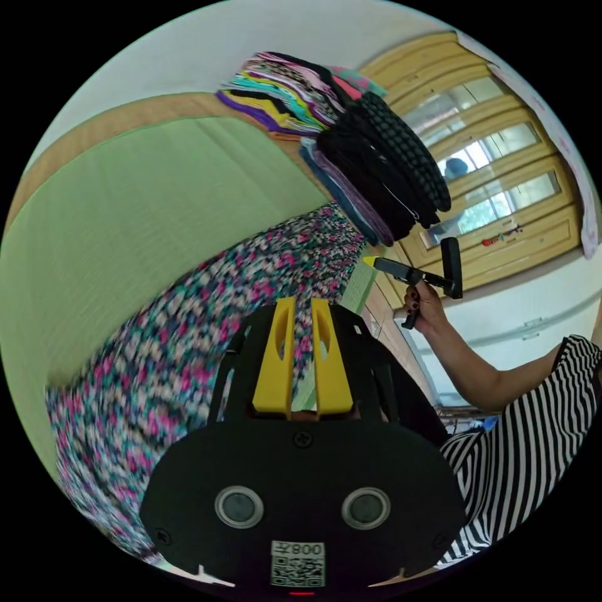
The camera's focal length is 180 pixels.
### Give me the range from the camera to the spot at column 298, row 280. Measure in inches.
12.5

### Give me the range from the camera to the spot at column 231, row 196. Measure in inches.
11.2

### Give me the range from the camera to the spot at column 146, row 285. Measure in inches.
7.0

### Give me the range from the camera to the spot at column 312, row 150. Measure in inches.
15.4

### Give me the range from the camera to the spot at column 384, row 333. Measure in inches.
58.0

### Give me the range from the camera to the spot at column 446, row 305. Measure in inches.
48.6

